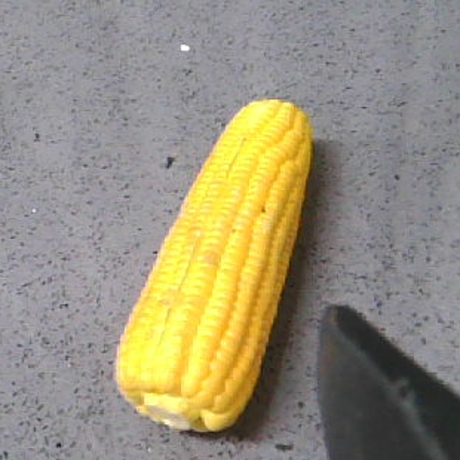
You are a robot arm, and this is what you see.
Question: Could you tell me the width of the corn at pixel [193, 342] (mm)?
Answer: 49 mm

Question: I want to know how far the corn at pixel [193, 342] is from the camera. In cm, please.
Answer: 25.2 cm

